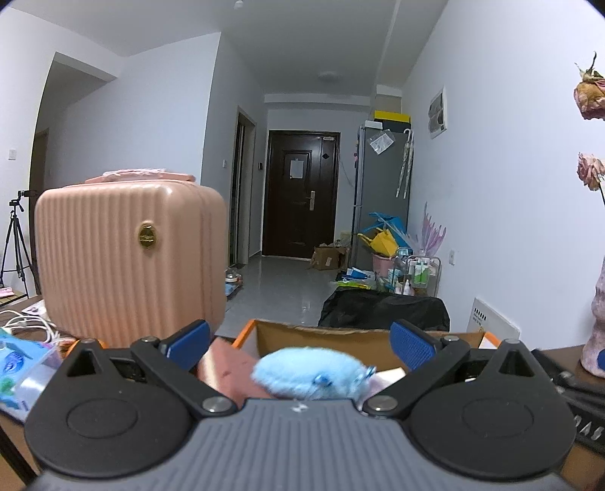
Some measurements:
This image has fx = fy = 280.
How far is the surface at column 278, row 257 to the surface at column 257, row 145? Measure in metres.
1.855 m
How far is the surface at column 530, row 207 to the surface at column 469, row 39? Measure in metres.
1.138 m
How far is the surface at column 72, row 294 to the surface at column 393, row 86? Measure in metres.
3.840 m
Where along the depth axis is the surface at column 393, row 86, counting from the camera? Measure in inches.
120.2 in
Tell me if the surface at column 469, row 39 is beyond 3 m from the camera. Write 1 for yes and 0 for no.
0
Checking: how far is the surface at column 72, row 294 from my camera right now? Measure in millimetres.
301 mm
